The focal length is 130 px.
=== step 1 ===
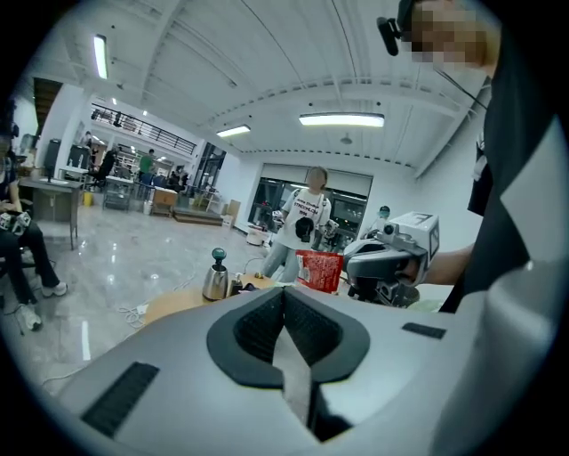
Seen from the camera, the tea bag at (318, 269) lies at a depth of 0.17 m.
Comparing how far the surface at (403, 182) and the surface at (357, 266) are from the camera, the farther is the surface at (403, 182).
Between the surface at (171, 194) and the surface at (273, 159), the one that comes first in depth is the surface at (171, 194).
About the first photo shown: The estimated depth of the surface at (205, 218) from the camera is 3.92 m.
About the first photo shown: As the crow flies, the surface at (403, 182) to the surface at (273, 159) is 3.62 m.
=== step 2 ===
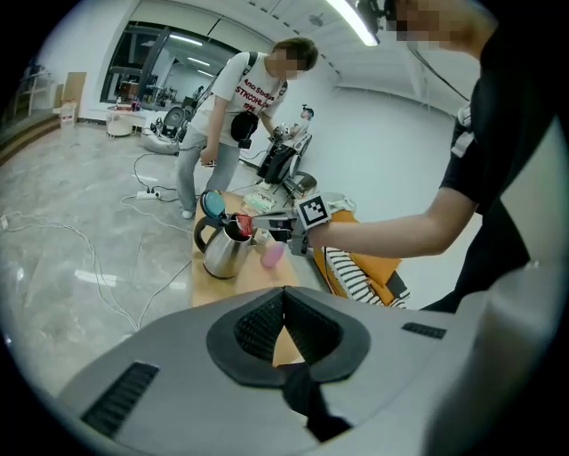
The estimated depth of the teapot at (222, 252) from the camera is 0.41 m.
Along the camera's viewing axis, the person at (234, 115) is 0.71 m out.
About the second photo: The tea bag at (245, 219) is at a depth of 0.35 m.
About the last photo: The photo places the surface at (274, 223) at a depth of 0.32 m.
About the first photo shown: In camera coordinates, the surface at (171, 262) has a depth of 1.51 m.
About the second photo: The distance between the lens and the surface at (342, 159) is 2.04 m.
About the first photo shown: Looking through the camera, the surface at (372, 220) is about 2.67 m away.
